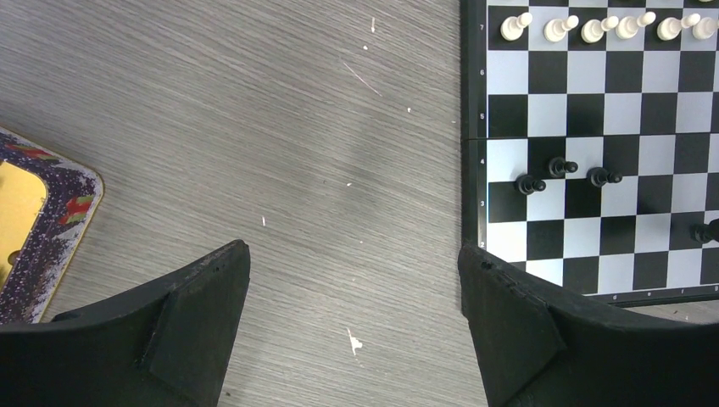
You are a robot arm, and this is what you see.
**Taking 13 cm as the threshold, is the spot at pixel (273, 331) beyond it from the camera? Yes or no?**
yes

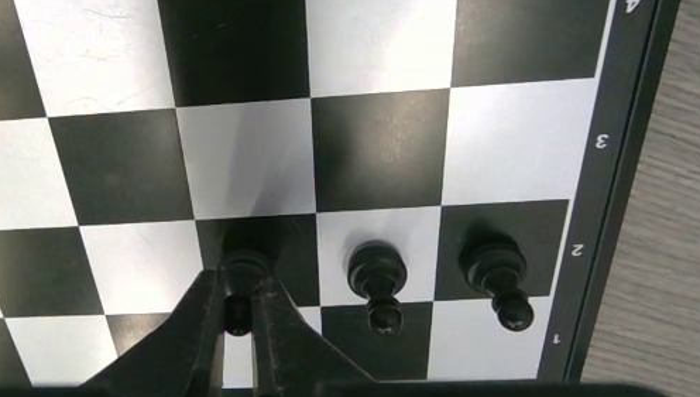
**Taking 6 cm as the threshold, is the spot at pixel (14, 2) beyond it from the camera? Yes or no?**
yes

